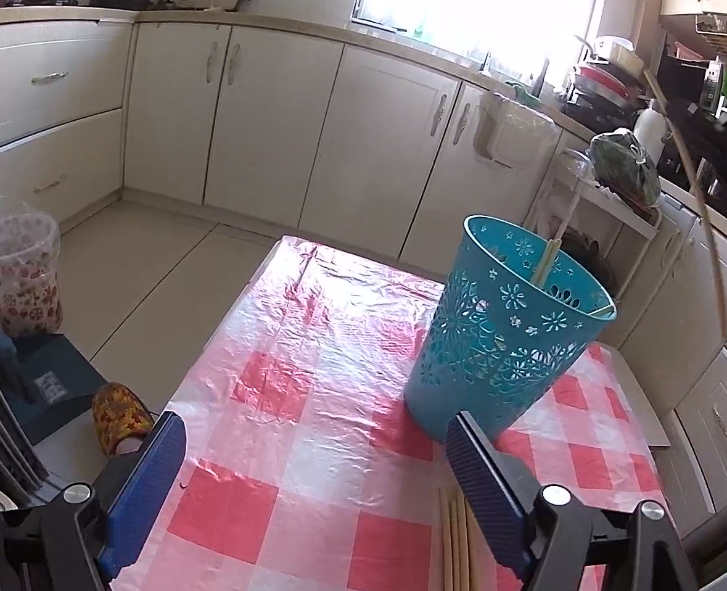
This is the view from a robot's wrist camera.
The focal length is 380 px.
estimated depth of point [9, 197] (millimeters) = 597
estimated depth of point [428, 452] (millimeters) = 285
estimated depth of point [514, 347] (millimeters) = 230
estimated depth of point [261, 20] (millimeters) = 932
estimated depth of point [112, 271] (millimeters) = 962
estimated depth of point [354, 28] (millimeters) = 1378
